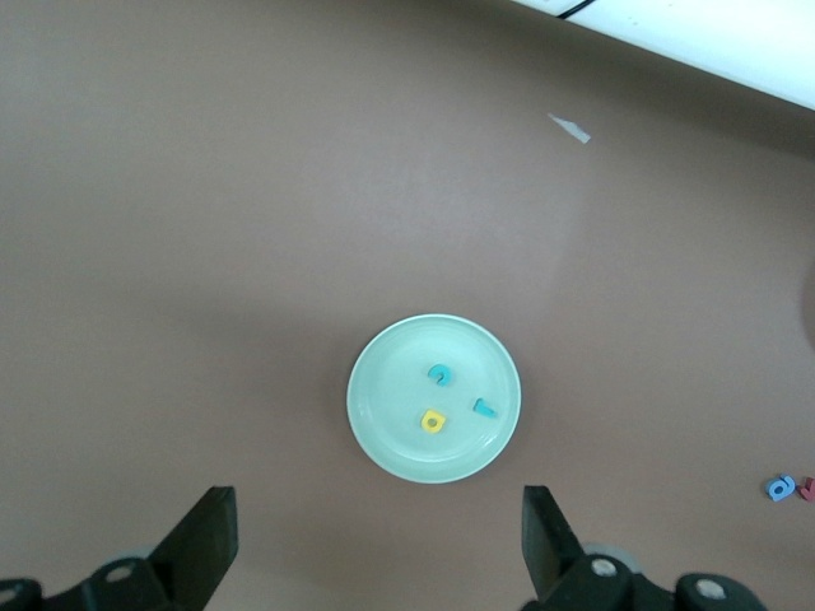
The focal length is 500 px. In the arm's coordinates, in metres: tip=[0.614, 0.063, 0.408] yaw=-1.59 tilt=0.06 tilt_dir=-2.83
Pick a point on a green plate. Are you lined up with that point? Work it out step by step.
Green plate: at (395, 387)
Where the gripper would land: (396, 314)
Error right in the image: about -0.002 m
Error up in the image: about -0.083 m
Image right, in the arm's axes = (cos(yaw), sin(yaw)) = (cos(-1.59), sin(-1.59)) = (-0.019, -1.000)
Image up, in the arm's axes = (-sin(yaw), cos(yaw)) = (1.000, -0.019)
Move = error right * image right + error up * image up = -0.002 * (-0.019, -1.000) + (-0.083) * (1.000, -0.019) = (-0.083, 0.004) m
New position = tip + move = (0.614, 0.063) + (-0.083, 0.004) = (0.531, 0.067) m
Length of the move = sqrt((-0.083)^2 + 0.004^2) = 0.083 m
Lined up (within 0.02 m)? 0.083 >= 0.02, so no
